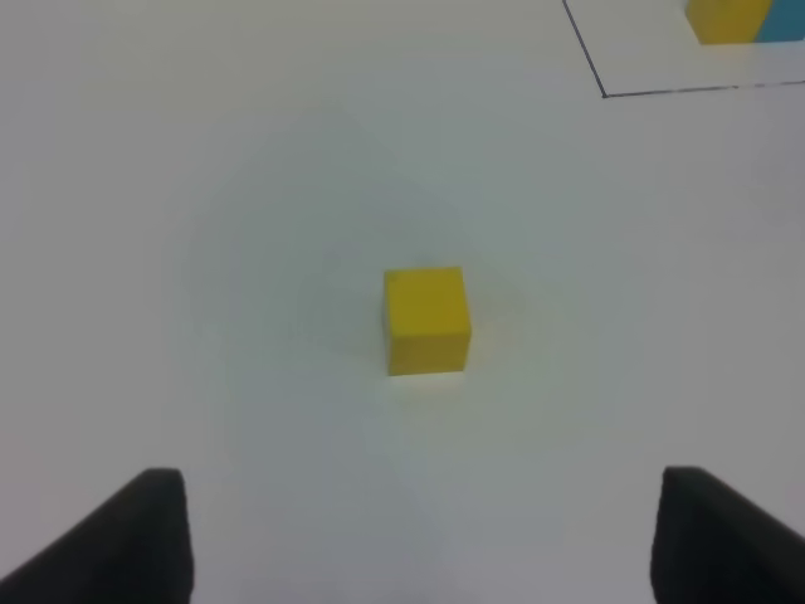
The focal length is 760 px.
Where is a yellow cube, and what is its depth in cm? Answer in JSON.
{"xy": [427, 321], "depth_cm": 36.2}
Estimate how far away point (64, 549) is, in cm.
9.8
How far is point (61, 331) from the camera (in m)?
0.384
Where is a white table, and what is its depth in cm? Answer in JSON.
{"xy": [189, 189], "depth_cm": 44.6}
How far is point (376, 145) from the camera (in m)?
0.478
